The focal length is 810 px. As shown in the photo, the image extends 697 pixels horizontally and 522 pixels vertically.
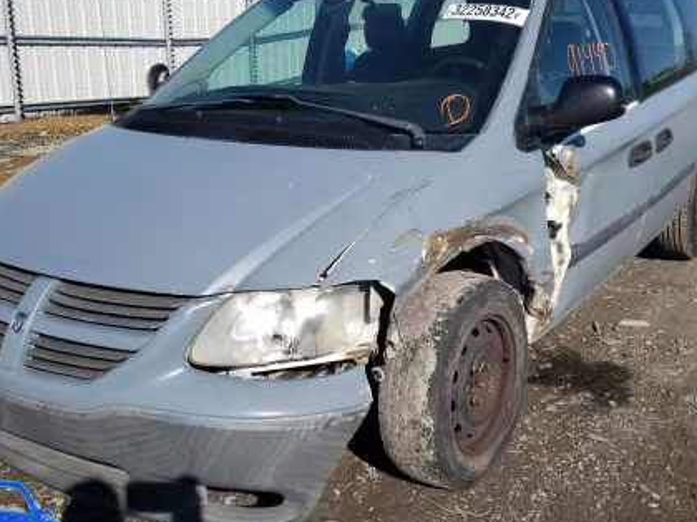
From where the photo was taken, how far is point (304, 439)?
2.18 meters

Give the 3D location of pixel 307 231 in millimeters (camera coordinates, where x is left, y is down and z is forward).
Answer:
(115, -86, 2343)

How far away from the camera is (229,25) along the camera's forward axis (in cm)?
400

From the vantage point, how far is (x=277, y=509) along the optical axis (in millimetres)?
2262

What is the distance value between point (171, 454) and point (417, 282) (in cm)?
85

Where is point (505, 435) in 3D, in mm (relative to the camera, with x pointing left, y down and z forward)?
(-557, 617, 2888)

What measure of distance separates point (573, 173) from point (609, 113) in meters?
0.26

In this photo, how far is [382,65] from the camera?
331 cm

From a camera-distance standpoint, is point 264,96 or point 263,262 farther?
point 264,96

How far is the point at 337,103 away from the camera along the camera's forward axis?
3093mm

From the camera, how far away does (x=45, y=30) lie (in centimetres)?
1194

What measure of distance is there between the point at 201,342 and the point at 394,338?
569 millimetres

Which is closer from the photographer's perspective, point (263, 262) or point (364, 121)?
point (263, 262)

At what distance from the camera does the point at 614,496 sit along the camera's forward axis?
276 centimetres

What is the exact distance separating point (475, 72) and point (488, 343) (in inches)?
40.9

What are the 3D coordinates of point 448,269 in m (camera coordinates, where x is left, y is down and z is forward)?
(-0.35, 0.03, 2.84)

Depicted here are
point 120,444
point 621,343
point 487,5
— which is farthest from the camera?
point 621,343

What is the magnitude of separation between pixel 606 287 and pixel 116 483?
3.29 meters

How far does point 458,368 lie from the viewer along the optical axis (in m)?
2.63

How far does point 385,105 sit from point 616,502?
5.33 feet

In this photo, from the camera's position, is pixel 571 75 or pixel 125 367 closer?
pixel 125 367

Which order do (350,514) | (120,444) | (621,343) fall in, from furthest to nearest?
(621,343)
(350,514)
(120,444)

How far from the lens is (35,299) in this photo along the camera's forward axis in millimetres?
2373
